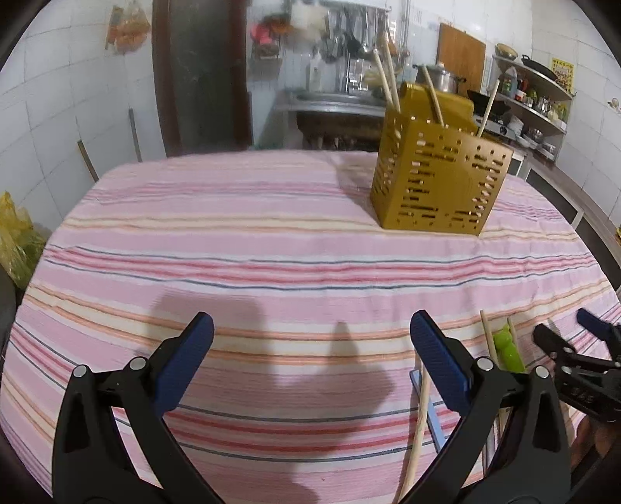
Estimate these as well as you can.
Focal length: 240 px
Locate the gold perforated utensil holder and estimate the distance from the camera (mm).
[438, 182], 225 millimetres
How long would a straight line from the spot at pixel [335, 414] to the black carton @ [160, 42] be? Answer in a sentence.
The camera can't see the black carton from here.
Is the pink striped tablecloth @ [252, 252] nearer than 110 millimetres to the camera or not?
No.
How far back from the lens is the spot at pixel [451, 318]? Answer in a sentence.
The spot at pixel [451, 318] lies at roughly 178 millimetres from the camera.
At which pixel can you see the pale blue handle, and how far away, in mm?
[435, 426], 110 millimetres
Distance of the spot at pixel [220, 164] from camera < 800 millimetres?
Yes.
